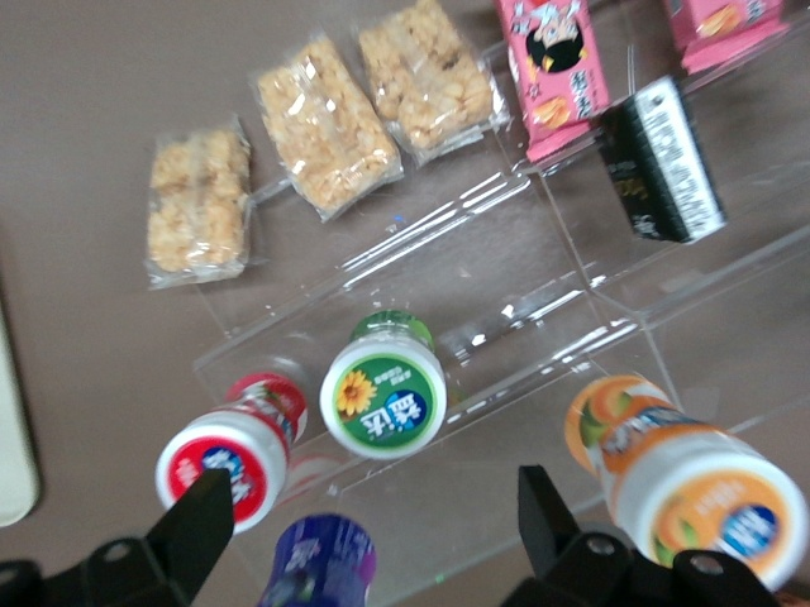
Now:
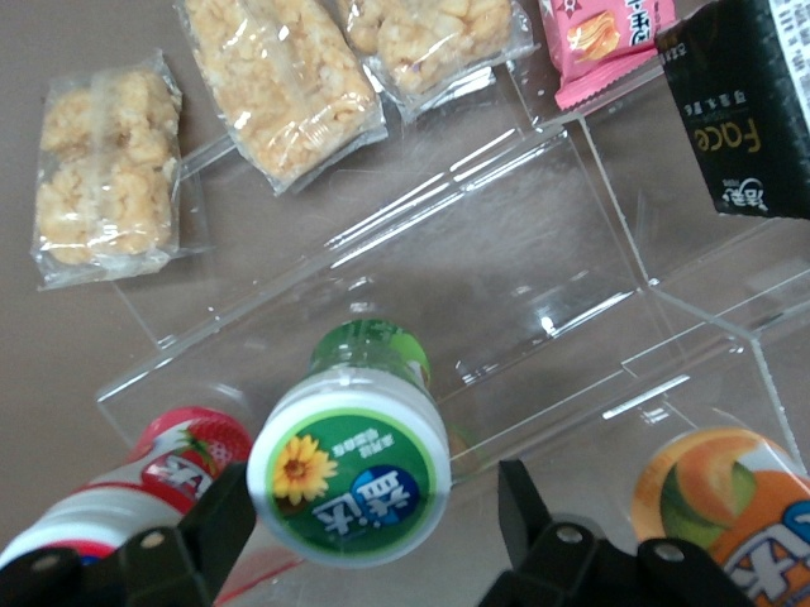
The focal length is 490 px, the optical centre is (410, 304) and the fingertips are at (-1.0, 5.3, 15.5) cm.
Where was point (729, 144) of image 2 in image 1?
[632, 193]
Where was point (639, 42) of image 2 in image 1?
[584, 116]
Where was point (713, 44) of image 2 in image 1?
[616, 131]
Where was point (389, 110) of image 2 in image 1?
[405, 159]
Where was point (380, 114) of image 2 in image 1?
[399, 164]
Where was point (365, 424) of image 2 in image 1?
[394, 364]
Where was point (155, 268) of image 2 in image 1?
[233, 274]
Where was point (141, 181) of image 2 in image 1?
[225, 211]
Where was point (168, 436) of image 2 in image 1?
[252, 389]
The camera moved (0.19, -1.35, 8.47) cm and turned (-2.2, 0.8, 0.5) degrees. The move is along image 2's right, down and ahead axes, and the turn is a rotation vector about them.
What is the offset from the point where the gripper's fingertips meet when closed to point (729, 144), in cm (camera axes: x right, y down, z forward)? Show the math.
In image 1: (632, 193)
Lens distortion: small
With the camera's turn undone = (632, 193) rotated by (2.2, -0.8, -0.5) degrees = (625, 172)
Parallax in x = 625 - 729 = -104 px
Pixels from centre = 625 - 410 = 215 px
Depth = (focal length * move right - pixels from centre * move ahead) / parallax = (490 * 0.19 - 215 * 8.47) / (-104) = (93.1 - 1821.05) / (-104) = -1727.95 / (-104) = 16.6 cm
Right of the camera ≈ 11.0 cm
Down from the camera ≈ -5.5 cm
Offset = (right, down, depth) - fingertips = (11.0, -5.5, 16.6) - (-1.0, 5.3, 15.5) = (12.0, -10.8, 1.1) cm
Is that point where the fingertips would close? no
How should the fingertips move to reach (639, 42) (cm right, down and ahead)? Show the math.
In image 1: (584, 116)
Lens distortion: small
With the camera's turn undone = (584, 116) rotated by (2.2, -0.8, -0.5) degrees = (577, 94)
Parallax in x = 577 - 639 = -62 px
Pixels from centre = 577 - 410 = 167 px
Depth = (focal length * move right - pixels from centre * move ahead) / parallax = (490 * 0.19 - 167 * 8.47) / (-62) = (93.1 - 1414.49) / (-62) = -1321.39 / (-62) = 21.3 cm
Right of the camera ≈ 10.1 cm
Down from the camera ≈ -11.6 cm
Offset = (right, down, depth) - fingertips = (10.1, -11.6, 21.3) - (-1.0, 5.3, 15.5) = (11.1, -16.9, 5.8) cm
Is that point where the fingertips would close? no
